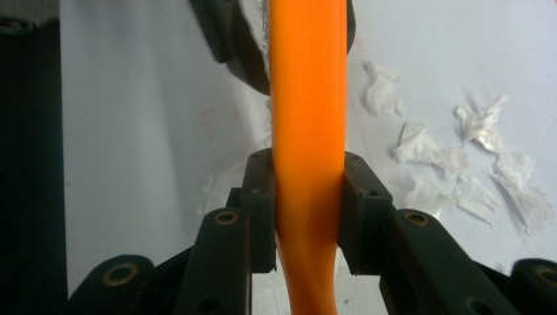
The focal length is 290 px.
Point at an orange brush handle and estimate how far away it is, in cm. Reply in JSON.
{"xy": [306, 22], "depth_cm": 7.5}
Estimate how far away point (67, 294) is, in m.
0.15
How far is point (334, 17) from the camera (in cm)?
7.5
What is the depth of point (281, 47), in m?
0.08
